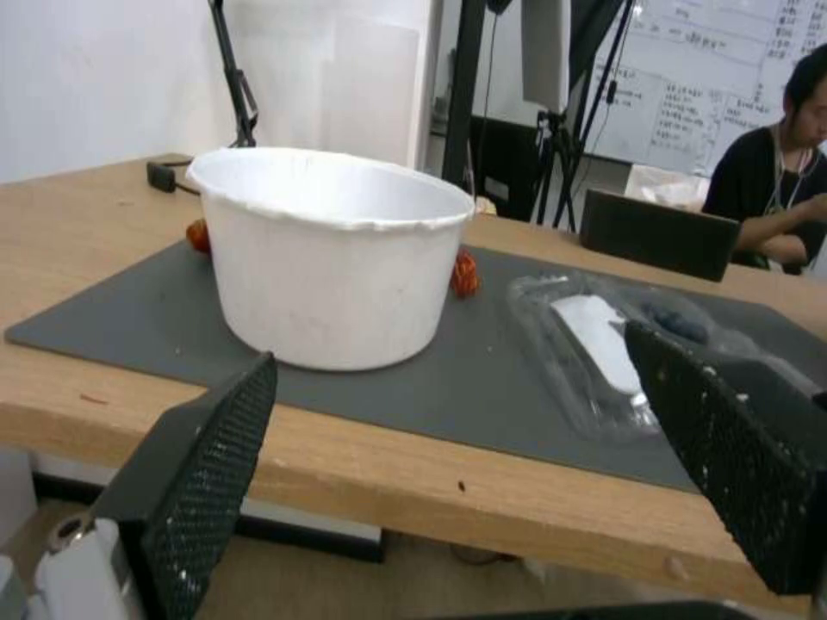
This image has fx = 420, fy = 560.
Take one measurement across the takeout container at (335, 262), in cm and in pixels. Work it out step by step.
True span: about 17.5 cm
Edges: (211, 238), (447, 285)
Span in pixels = sqrt((447 - 211)^2 + (285 - 238)^2) = 241 px
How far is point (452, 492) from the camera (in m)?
0.235
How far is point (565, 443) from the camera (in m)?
0.280
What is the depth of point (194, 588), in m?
0.077
